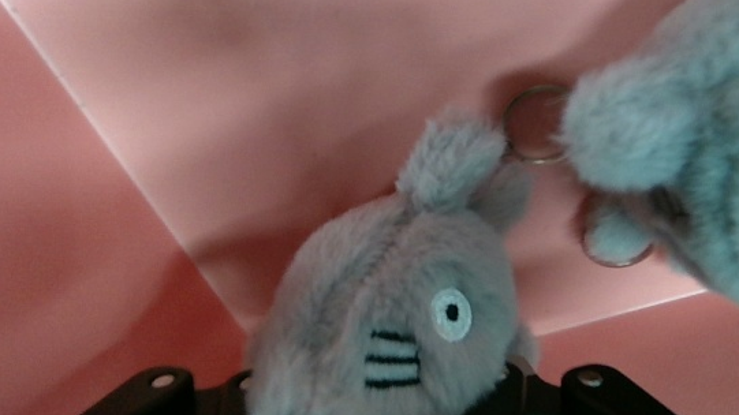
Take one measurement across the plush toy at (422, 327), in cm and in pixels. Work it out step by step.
Actual span ≈ 4.8 cm
Edge pixels: (317, 232), (491, 389)
Apparent span = sqrt((491 - 317)^2 + (389 - 232)^2) = 234 px
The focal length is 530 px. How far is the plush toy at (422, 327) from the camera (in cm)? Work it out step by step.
Depth = focal length * actual span / apparent span = 530 * 4.8 / 234 = 10.9 cm
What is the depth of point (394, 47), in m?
0.14
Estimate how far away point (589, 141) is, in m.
0.10
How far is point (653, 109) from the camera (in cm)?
9.4
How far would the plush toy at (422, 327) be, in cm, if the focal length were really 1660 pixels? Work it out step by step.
Depth = focal length * actual span / apparent span = 1660 * 4.8 / 234 = 34.1 cm
